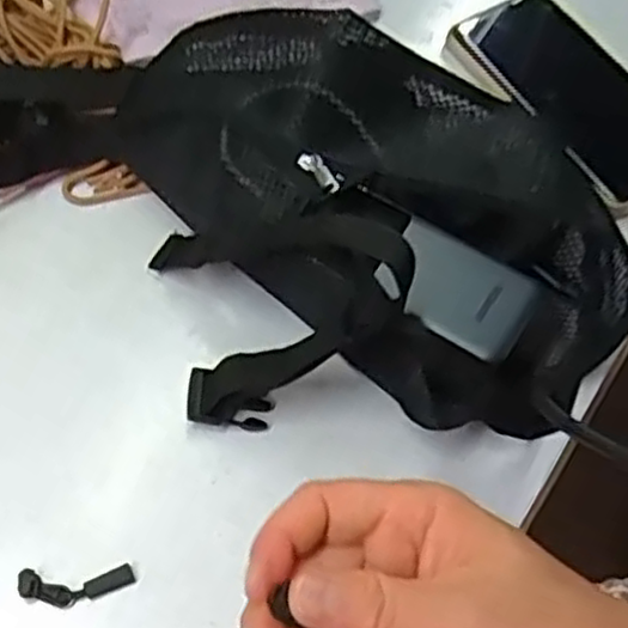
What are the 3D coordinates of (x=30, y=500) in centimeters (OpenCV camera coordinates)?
(-13.8, 9.0, 37.5)

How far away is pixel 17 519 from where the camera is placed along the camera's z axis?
0.369 meters

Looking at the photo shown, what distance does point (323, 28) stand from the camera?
0.492 meters

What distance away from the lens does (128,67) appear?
501 mm

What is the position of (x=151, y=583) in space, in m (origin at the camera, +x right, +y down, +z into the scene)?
(-0.076, 0.126, 0.363)

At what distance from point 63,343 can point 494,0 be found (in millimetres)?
371

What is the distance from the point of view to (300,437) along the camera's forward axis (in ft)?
1.380

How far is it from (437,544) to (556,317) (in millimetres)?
233

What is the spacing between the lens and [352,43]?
1.617 feet

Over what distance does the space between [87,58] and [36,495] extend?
255 millimetres

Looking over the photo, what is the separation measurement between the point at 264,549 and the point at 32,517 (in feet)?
0.534

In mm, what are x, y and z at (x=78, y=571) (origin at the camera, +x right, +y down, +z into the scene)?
(-110, 120, 359)

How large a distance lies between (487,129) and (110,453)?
0.273 meters

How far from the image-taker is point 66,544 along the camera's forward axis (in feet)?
1.199

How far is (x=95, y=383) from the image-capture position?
0.419 m

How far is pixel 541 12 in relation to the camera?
59.7cm

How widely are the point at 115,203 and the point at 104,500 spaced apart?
0.182m

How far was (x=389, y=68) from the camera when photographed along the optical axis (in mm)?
500
